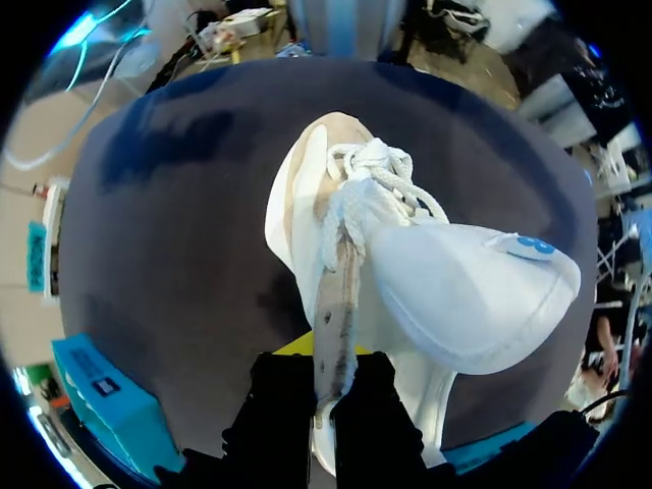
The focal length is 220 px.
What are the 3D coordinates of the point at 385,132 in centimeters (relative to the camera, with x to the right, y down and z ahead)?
(7.9, -15.0, 24.0)

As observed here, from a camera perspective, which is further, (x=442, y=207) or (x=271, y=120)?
(x=271, y=120)

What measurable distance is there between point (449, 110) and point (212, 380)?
53.2 cm

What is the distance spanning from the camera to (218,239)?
0.245 meters

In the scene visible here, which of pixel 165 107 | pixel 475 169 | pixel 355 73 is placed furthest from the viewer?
pixel 165 107

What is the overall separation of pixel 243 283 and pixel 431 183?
25.6 centimetres

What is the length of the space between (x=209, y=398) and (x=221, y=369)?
0.239 ft

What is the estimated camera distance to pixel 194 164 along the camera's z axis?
0.838 ft

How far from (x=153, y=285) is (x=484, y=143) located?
551 millimetres

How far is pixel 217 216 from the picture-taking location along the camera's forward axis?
0.809 feet

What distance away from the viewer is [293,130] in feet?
0.813

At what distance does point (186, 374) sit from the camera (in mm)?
238

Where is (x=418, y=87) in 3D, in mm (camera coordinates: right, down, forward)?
(148, -256, 243)

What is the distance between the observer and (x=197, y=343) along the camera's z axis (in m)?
0.240

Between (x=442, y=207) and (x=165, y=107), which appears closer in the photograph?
(x=442, y=207)

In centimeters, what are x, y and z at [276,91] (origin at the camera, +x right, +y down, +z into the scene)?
(-7.2, -23.9, 25.5)

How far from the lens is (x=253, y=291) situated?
0.238 meters

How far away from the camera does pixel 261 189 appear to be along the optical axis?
0.804 feet

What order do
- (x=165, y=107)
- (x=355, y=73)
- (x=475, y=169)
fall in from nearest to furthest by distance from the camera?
(x=475, y=169), (x=355, y=73), (x=165, y=107)

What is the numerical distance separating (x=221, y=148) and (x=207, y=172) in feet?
0.131

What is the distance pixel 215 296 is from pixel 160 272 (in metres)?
0.108

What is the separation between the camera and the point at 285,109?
0.251m
